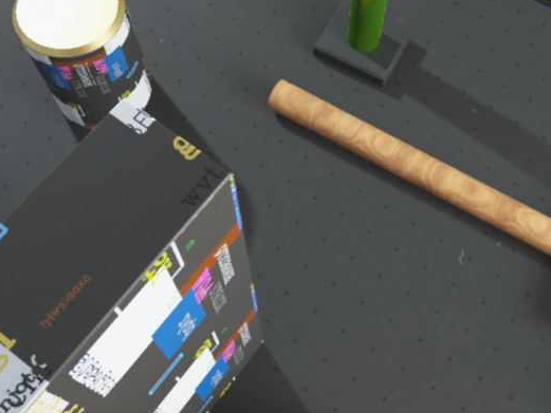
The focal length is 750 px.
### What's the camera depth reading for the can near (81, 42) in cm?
50.5 centimetres

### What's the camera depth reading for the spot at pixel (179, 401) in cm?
42.2 centimetres

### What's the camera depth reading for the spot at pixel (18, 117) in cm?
61.1 centimetres

